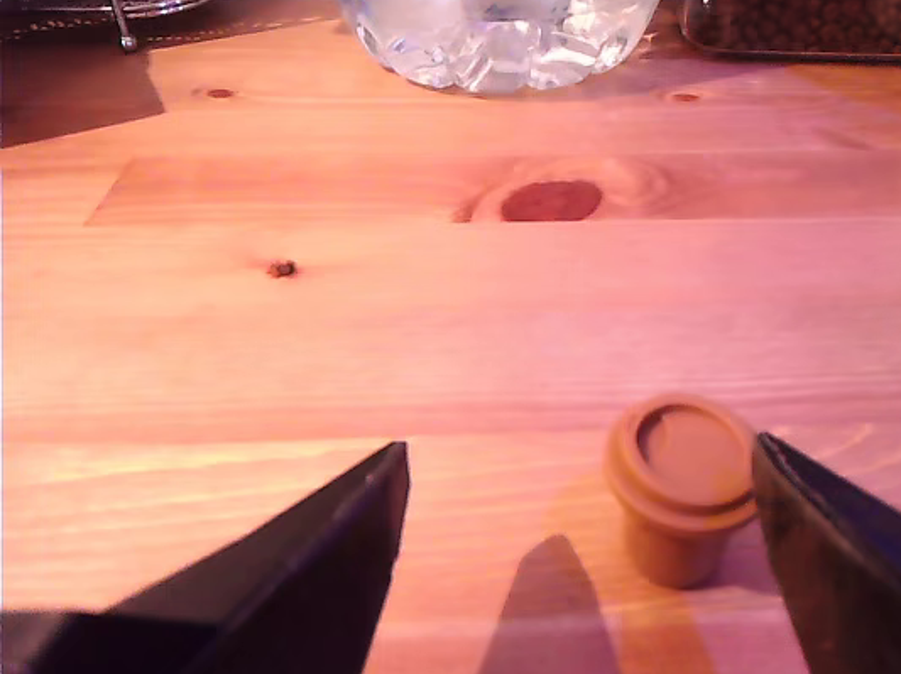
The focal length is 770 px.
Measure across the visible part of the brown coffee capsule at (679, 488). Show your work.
True size: about 3.8 cm
Endpoints: (678, 394), (682, 586)
Size in pixels = sqrt((682 - 678)^2 + (586 - 394)^2) = 192 px
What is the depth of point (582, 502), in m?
0.168
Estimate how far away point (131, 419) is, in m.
0.187
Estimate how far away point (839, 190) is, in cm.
27.6
